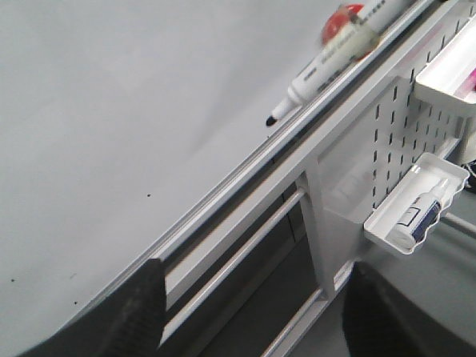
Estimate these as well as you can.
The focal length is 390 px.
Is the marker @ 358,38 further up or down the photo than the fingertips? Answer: Up.
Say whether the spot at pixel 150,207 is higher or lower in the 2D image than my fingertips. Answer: Higher.
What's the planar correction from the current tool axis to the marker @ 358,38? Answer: Right: 45 mm, then up: 67 mm.
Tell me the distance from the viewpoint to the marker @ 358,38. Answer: 171 mm.
